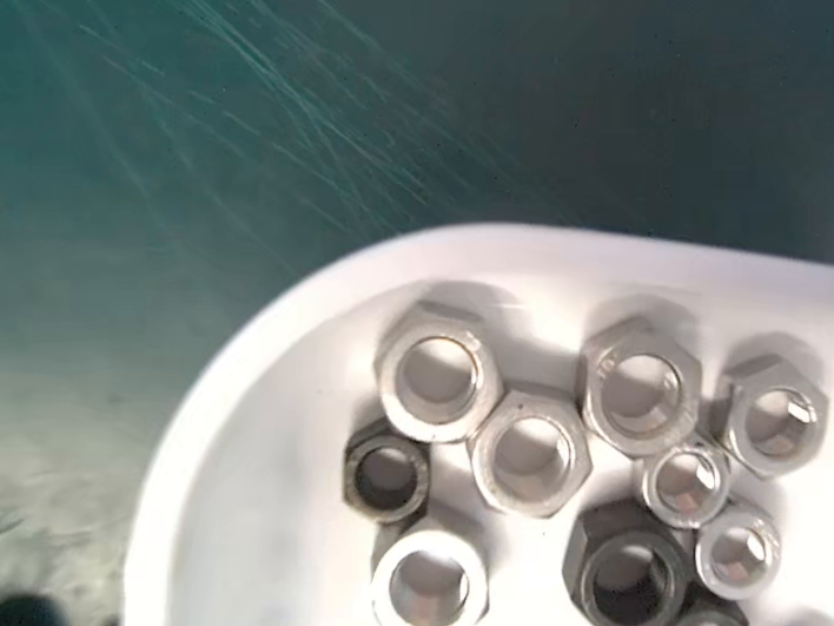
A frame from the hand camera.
Which is the smaller object in reality, the dark nut at (386,466) or the darker nut at (630,578)?
A. the dark nut B. the darker nut
A
To get to the dark nut at (386,466), does the darker nut at (630,578) need to travel up or down in the frame?
A. up B. down
A
Camera directions only: what left/right, up/down and forward/back move takes the silver hex nut at (528,460) to the dark nut at (386,466)?
A. right 2.9 cm, down 0.1 cm, back 0.2 cm B. left 2.9 cm, down 0.1 cm, back 0.2 cm
B
Quick one: in the image, is the dark nut at (386,466) right of the darker nut at (630,578) or left of it?
A. right B. left
B
